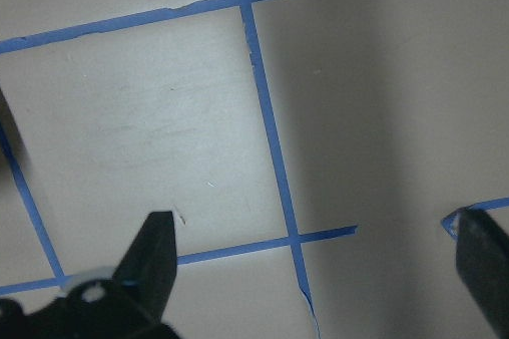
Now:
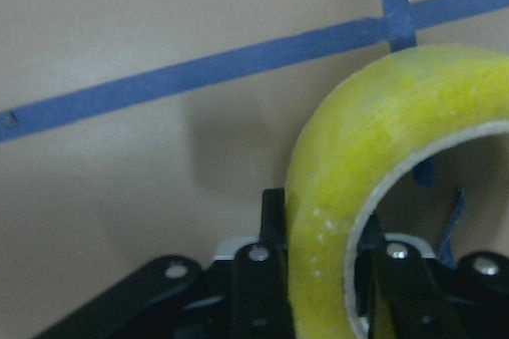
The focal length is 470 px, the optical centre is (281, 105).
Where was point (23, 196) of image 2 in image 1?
[360, 6]
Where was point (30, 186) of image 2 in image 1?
[364, 2]
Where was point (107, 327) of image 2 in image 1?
on the gripper
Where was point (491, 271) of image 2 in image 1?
on the gripper
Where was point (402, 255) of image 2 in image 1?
on the gripper
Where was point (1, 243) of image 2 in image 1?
[346, 27]
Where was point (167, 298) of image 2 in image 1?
on the gripper
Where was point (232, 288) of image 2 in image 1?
on the gripper
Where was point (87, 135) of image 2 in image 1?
out of view
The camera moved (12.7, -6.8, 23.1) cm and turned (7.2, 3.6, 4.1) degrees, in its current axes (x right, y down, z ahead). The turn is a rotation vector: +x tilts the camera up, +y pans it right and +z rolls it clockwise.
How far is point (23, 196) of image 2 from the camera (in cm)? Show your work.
Match in image 1: (360, 6)
Lens distortion: small
With the camera's turn undone = (360, 6) rotated by (-7.2, -3.6, -4.1) degrees = (324, 63)
Disparity in x = 324 - 23 = 301 px
Pixels from centre = 324 - 281 = 43 px
Depth = (focal length * move right - pixels from centre * move ahead) / disparity = (470 * 12.7 - 43 * 23.1) / 301 = (5969 - 993.3) / 301 = 4975.7 / 301 = 16.5 cm
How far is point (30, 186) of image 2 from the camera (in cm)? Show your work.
Match in image 1: (364, 2)
Lens distortion: small
With the camera's turn undone = (364, 2) rotated by (-7.2, -3.6, -4.1) degrees = (327, 59)
Disparity in x = 327 - 30 = 297 px
Pixels from centre = 327 - 281 = 46 px
Depth = (focal length * move right - pixels from centre * move ahead) / disparity = (470 * 12.7 - 46 * 23.1) / 297 = (5969 - 1062.6) / 297 = 4906.4 / 297 = 16.5 cm
